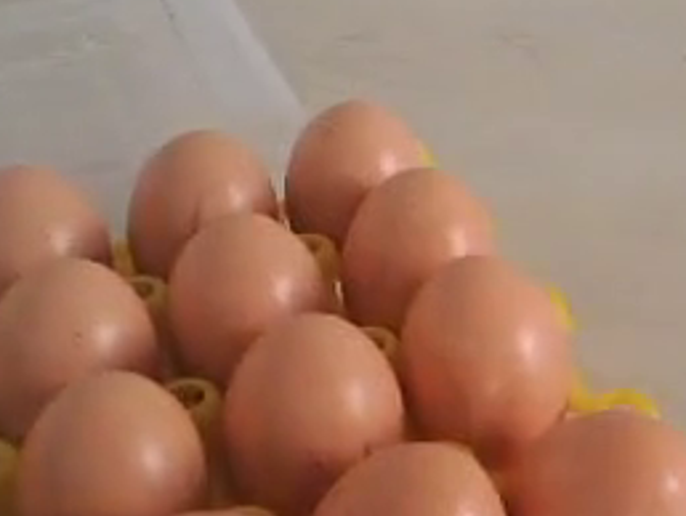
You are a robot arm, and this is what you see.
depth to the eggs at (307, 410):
10.6 inches
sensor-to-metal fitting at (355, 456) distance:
no metal fitting visible
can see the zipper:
no
